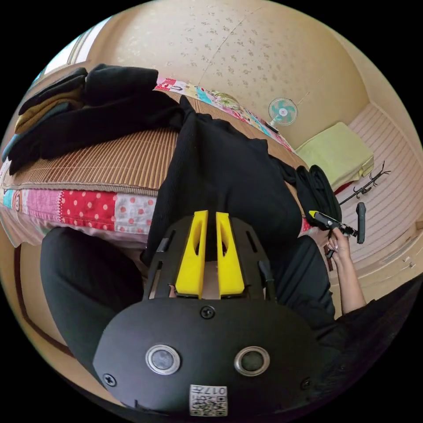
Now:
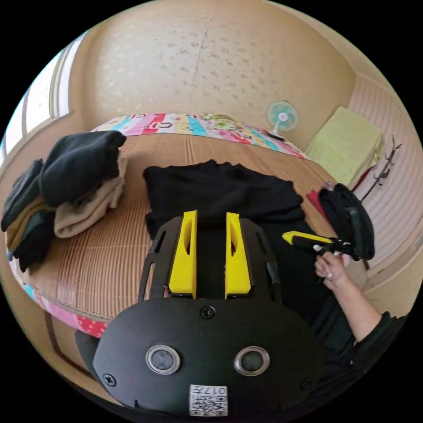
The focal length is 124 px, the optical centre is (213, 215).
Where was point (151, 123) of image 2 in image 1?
[163, 83]
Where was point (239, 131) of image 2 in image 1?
[240, 112]
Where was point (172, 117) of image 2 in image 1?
[182, 84]
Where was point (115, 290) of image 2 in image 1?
[121, 164]
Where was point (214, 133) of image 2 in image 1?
[218, 106]
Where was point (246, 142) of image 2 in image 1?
[244, 121]
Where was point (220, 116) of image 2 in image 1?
[227, 95]
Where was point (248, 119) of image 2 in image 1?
[250, 105]
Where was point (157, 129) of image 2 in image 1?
[169, 88]
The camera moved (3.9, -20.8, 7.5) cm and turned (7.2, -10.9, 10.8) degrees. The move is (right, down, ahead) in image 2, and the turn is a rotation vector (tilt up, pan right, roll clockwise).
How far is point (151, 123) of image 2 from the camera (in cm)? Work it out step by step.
In image 1: (163, 83)
Lens distortion: too large to triangulate
Depth ~ 91.1 cm
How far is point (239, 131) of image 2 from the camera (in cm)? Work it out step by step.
In image 1: (240, 112)
Lens distortion: too large to triangulate
Depth ~ 118.6 cm
